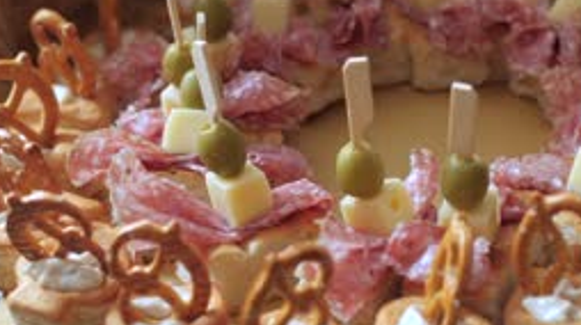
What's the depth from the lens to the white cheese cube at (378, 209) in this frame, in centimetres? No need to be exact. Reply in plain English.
The white cheese cube at (378, 209) has a depth from the camera of 76 centimetres.
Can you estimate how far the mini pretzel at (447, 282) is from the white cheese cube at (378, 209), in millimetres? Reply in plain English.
The real-world distance between the white cheese cube at (378, 209) and the mini pretzel at (447, 282) is approximately 56 millimetres.
